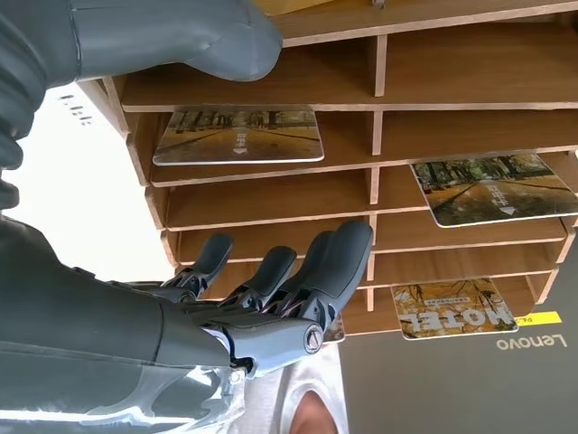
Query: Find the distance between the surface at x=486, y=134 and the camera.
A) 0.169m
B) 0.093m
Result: A
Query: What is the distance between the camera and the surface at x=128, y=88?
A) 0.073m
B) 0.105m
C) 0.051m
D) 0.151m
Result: D
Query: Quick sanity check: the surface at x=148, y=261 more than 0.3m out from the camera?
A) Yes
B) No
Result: A
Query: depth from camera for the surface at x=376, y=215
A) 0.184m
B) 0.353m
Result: A
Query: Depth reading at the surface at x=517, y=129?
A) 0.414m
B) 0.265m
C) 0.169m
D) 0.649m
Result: C
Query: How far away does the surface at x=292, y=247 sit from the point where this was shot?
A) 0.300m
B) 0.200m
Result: B
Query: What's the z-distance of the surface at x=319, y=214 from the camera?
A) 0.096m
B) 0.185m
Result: B
